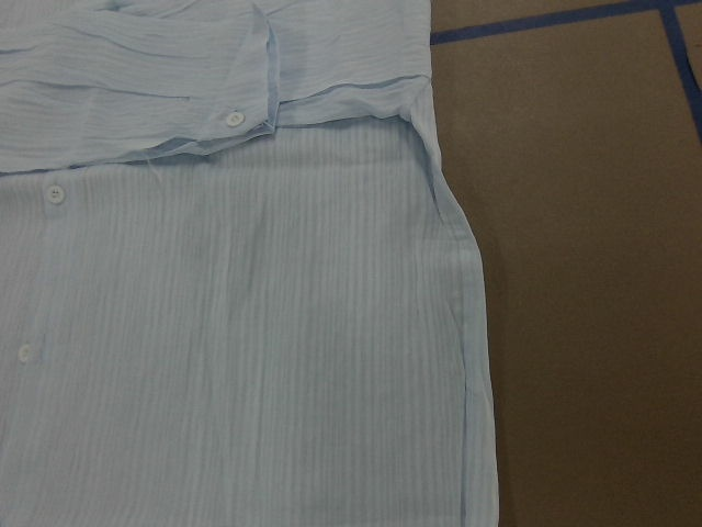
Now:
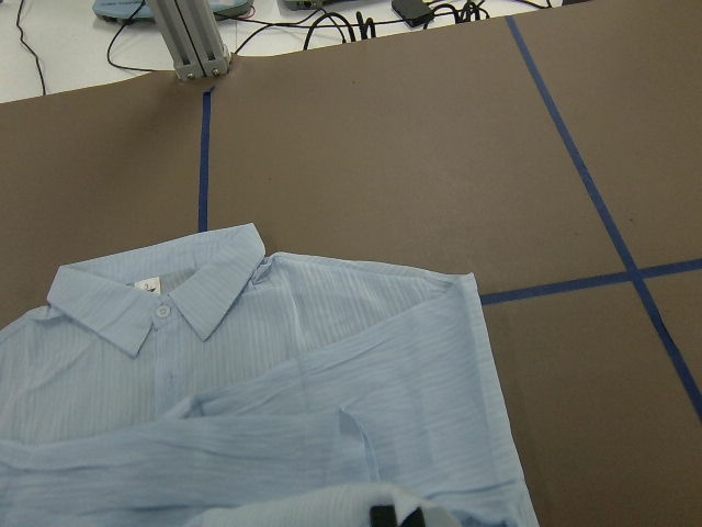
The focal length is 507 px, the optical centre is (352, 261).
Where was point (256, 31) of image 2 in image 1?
out of view
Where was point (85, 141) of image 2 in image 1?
out of view
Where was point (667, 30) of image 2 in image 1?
out of view
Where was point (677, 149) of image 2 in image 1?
out of view
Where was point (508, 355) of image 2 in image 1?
[480, 98]
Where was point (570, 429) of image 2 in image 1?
[543, 183]
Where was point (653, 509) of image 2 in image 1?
[627, 272]
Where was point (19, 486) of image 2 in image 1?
out of view
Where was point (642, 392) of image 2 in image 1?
[642, 142]
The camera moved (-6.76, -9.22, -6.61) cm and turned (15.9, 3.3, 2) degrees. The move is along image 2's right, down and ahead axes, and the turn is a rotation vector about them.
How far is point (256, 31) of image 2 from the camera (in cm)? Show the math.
Match in image 1: out of view, so can't triangulate
Estimated depth: about 88.2 cm
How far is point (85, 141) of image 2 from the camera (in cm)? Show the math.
Match in image 1: out of view, so can't triangulate
Estimated depth: about 61.9 cm
